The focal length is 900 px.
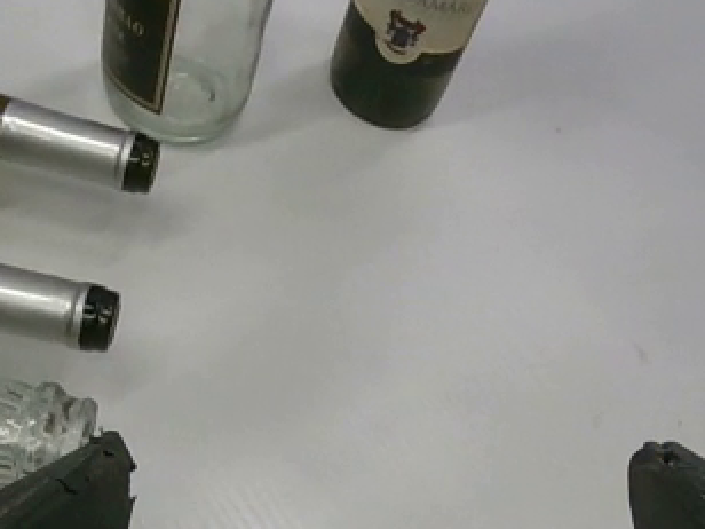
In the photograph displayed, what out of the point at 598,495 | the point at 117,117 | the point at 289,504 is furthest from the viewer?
the point at 117,117

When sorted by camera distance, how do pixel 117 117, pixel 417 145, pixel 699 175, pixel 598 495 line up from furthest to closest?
1. pixel 699 175
2. pixel 417 145
3. pixel 117 117
4. pixel 598 495

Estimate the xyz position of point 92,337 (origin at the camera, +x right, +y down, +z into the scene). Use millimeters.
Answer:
(-108, 31, 382)

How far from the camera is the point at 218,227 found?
1.636ft

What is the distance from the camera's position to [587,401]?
1.640 ft

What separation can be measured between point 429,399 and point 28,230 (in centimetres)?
22.1

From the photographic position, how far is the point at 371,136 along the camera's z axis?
57.2 centimetres

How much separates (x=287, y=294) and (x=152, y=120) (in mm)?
121

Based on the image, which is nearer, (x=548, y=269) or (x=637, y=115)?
(x=548, y=269)

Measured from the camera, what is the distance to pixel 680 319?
1.828 ft

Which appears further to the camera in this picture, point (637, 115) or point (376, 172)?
point (637, 115)

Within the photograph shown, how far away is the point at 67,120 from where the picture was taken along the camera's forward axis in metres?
0.44

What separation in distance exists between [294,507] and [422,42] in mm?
267

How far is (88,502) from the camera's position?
134 millimetres

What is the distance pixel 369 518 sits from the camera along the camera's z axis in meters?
0.42

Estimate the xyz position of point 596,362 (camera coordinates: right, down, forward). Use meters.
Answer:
(0.144, 0.058, 0.519)

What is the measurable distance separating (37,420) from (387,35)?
334 mm

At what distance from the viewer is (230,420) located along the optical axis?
1.426ft

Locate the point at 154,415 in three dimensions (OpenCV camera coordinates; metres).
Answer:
(-0.093, 0.072, 0.426)

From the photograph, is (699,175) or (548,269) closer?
(548,269)

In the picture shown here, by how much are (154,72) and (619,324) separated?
0.993 feet

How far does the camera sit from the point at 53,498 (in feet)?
0.40

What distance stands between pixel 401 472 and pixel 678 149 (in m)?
0.36
